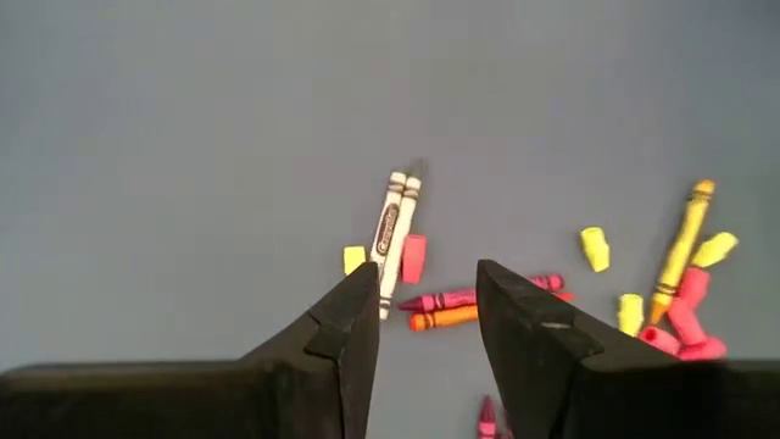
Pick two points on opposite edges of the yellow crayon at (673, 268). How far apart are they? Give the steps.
True size ≈ 9.2 cm
Opposite edges: (653, 323), (707, 180)
Size in the image = √((707 − 653)² + (323 − 180)²) = 153 px
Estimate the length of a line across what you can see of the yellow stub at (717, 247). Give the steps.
True size ≈ 2.9 cm
Opposite edges: (692, 264), (735, 236)
Size in the image = √((735 − 692)² + (264 − 236)²) = 51 px
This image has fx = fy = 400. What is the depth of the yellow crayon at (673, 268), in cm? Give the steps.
Distance from the camera = focal length × true size / size in the image = 400 × 9.2 / 153 = 24.1 cm
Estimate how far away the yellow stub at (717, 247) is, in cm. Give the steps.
Distance from the camera = focal length × true size / size in the image = 400 × 2.9 / 51 = 22.7 cm
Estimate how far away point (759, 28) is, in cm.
25.9
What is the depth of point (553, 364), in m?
0.065
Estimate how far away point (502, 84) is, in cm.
23.9
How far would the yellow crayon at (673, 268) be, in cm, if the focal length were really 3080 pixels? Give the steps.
Distance from the camera = focal length × true size / size in the image = 3080 × 9.2 / 153 = 185.2 cm
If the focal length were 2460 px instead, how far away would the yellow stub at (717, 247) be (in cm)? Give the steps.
Distance from the camera = focal length × true size / size in the image = 2460 × 2.9 / 51 = 139.9 cm
